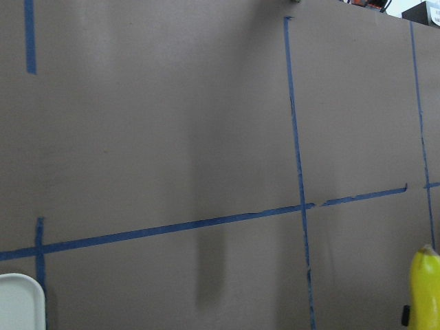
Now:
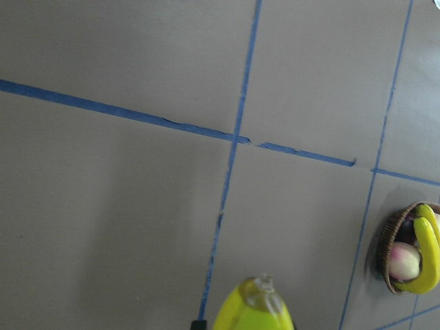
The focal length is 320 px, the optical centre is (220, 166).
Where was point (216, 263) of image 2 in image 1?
[316, 311]
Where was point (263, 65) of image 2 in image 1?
[307, 143]
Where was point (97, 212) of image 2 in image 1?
[223, 297]
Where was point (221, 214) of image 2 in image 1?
[309, 270]
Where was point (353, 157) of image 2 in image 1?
[404, 183]
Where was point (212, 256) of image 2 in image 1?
[311, 306]
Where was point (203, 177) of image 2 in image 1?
[287, 246]
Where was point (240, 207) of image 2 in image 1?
[322, 259]
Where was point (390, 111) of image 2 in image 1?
[424, 131]
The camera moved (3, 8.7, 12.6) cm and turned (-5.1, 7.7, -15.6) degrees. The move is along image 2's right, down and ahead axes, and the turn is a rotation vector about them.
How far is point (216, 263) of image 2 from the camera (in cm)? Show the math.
In image 1: (316, 311)
Lens distortion: small
Without the rotation = (316, 311) rotated by (5.1, -7.7, 15.6) degrees = (233, 289)
Shift in y = 289 − 263 = 26 px
Pixels from centre = 289 − 166 = 123 px
Depth = (focal length × move down − pixels from centre × move ahead) ÷ shift = (320 × 8.7 − 123 × 12.6) ÷ 26 = (2784 − 1549.8) ÷ 26 = 1234.2 ÷ 26 = 47.5 cm
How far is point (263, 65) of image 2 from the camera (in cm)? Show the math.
In image 1: (307, 143)
Lens distortion: small
Without the rotation = (307, 143) rotated by (5.1, -7.7, 15.6) degrees = (270, 134)
Shift in y = 134 − 65 = 69 px
Pixels from centre = 134 − 166 = -32 px
Depth = (focal length × move down − pixels from centre × move ahead) ÷ shift = (320 × 8.7 − (-32) × 12.6) ÷ 69 = (2784 − (-403.2)) ÷ 69 = 3187.2 ÷ 69 = 46.2 cm
